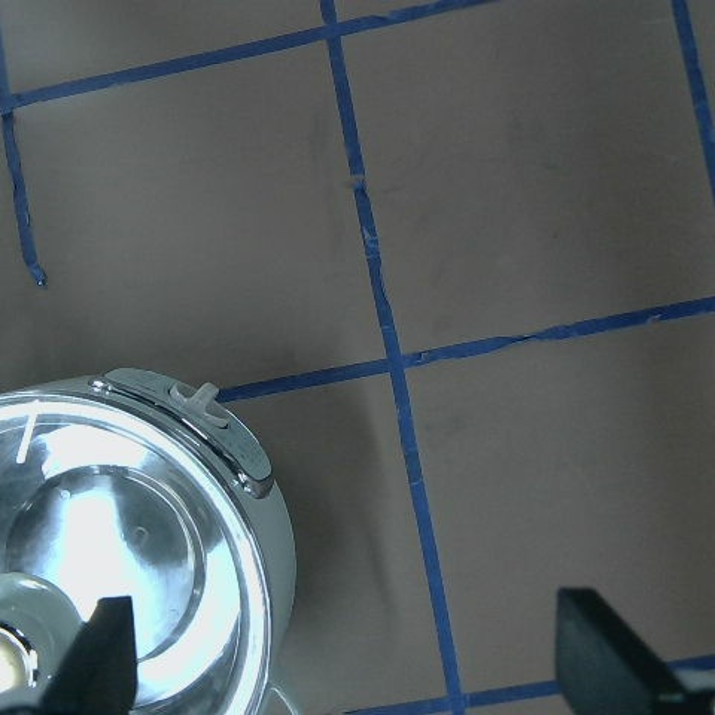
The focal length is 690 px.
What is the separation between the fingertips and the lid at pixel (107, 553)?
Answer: 33.0 centimeters.
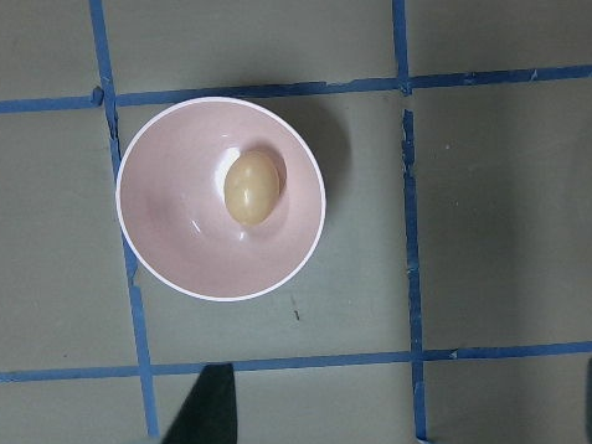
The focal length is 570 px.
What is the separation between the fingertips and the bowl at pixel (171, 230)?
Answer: 33.1 centimeters.
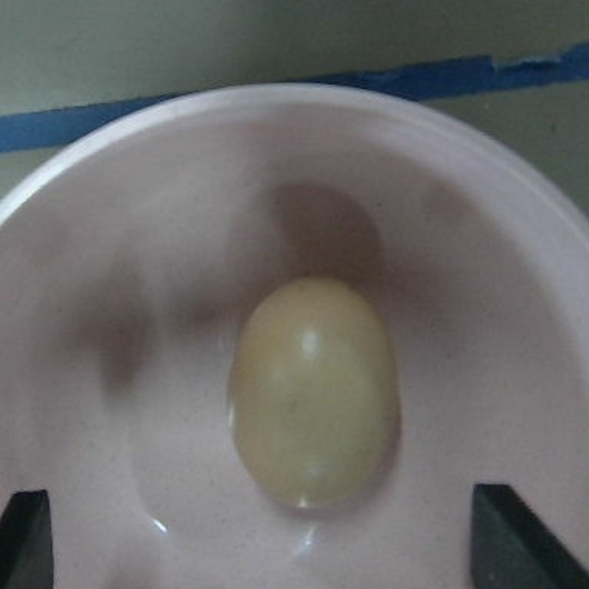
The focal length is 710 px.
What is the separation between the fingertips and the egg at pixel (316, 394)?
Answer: 2.9 centimeters.
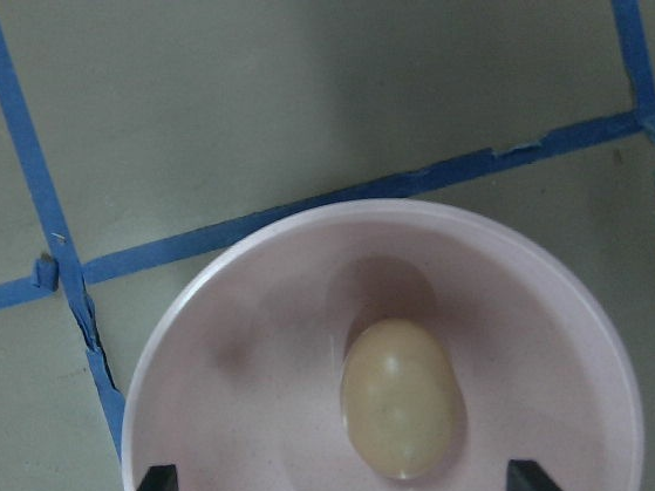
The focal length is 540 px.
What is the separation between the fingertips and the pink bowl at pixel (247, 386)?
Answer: 5.9 centimeters.
